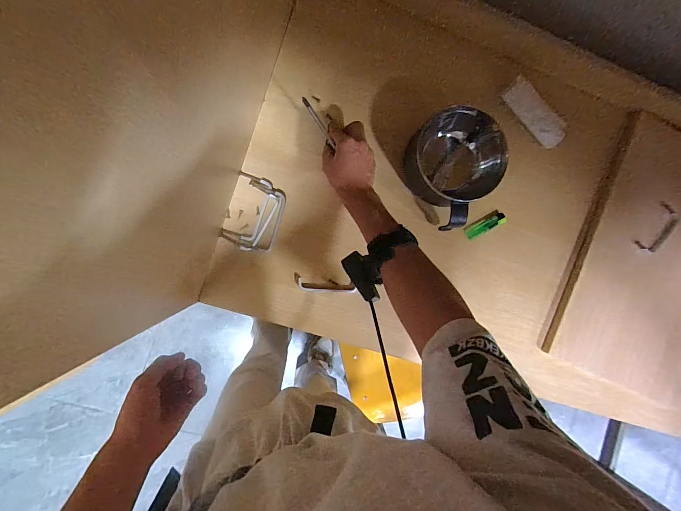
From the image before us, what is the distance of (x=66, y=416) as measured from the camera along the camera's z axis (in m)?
1.196

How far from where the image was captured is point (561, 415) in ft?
4.390

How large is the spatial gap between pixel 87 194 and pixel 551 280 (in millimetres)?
698

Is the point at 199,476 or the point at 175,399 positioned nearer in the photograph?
the point at 175,399

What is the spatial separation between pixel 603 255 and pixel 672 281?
167 millimetres

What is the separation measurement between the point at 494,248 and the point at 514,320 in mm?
135

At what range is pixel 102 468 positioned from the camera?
338 millimetres

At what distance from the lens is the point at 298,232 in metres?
0.552

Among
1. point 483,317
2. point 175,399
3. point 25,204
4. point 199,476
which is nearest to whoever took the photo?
point 25,204

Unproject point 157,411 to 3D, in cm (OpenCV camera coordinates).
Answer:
(-21.3, 18.1, 38.5)

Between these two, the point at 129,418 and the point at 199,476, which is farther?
the point at 199,476

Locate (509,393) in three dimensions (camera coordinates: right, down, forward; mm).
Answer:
(126, 104, 249)

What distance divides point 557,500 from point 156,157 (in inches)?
13.81

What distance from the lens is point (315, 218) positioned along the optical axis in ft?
1.821

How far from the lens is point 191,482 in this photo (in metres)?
0.461

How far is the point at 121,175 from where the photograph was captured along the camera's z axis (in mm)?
222

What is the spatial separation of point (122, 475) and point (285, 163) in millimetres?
454

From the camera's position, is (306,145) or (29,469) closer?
(306,145)

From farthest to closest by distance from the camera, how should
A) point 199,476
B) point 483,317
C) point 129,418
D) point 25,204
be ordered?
point 483,317 → point 199,476 → point 129,418 → point 25,204

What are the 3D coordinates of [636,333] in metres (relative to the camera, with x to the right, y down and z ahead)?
(0.542, 0.143, 0.610)

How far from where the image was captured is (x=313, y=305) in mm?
554

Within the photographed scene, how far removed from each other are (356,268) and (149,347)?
1073 mm

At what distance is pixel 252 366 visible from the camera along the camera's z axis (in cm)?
81.0
